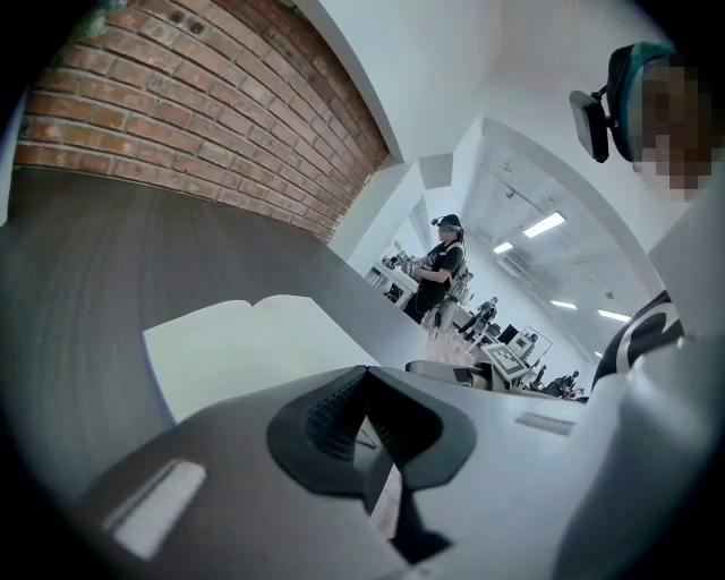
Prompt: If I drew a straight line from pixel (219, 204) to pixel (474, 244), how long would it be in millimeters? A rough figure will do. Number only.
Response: 5305

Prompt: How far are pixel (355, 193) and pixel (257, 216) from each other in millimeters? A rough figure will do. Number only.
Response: 606

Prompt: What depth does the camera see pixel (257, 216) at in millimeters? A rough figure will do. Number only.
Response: 573

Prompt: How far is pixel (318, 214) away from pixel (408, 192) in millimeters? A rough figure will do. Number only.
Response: 619

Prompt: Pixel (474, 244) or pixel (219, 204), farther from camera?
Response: pixel (474, 244)

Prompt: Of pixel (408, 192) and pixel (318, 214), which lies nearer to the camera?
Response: pixel (318, 214)

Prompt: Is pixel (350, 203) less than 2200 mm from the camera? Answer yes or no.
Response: Yes.

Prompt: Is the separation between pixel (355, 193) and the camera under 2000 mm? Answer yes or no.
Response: Yes.

